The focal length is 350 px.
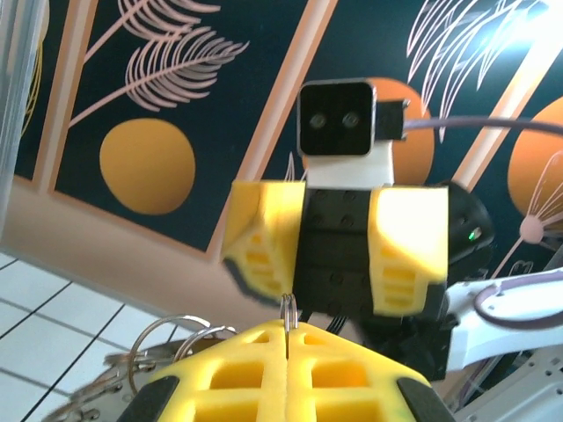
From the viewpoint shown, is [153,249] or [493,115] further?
[153,249]

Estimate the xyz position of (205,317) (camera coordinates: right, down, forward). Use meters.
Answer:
(-0.153, 0.216, 0.714)

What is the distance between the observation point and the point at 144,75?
1.910ft

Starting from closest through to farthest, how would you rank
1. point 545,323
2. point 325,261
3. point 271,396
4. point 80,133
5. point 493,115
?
point 271,396, point 325,261, point 545,323, point 493,115, point 80,133

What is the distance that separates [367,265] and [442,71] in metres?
0.507

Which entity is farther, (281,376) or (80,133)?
(80,133)

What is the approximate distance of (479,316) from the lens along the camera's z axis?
27.9 cm

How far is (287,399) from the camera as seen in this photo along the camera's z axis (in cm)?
5.8

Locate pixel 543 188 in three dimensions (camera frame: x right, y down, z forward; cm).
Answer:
(46.5, -4.3, 60.8)

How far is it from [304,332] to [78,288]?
64.3cm

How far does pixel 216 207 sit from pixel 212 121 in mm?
154

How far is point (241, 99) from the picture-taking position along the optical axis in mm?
587

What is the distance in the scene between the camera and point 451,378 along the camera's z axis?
0.742 metres

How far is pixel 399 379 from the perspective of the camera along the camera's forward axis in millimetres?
63

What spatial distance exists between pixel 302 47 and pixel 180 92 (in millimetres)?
216

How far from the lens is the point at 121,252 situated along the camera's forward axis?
2.241ft

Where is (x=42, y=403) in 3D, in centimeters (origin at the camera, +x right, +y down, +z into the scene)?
(-28.5, 22.9, 41.5)

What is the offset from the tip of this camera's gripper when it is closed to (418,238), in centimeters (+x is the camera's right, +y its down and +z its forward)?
(4.4, -2.6, 2.0)

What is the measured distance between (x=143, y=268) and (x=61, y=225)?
0.179 m

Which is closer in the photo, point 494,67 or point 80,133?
point 494,67

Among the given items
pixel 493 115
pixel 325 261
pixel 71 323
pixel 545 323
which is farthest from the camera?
pixel 493 115

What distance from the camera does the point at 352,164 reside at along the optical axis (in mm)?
196

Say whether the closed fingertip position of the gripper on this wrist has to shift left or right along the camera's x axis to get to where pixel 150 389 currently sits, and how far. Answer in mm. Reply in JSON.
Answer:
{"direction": "left", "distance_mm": 24}

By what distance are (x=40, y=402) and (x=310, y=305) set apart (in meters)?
0.426

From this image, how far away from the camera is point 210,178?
633 millimetres

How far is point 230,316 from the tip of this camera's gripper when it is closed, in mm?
651

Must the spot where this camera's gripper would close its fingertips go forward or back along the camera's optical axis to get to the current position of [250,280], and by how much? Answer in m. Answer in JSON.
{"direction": "forward", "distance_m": 0.059}
